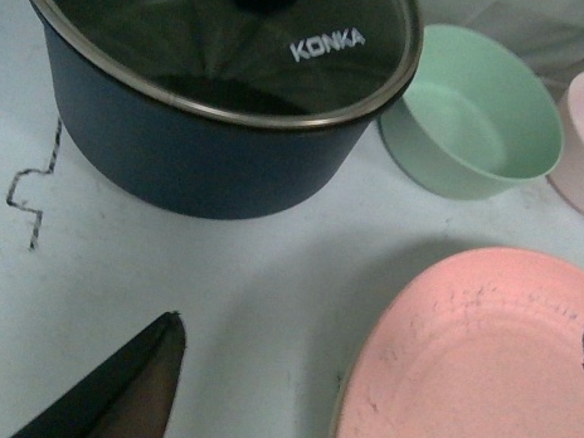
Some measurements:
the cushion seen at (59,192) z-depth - cushion not visible
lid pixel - (326,43)
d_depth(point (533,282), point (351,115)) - 7.5 cm
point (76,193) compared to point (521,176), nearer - point (76,193)
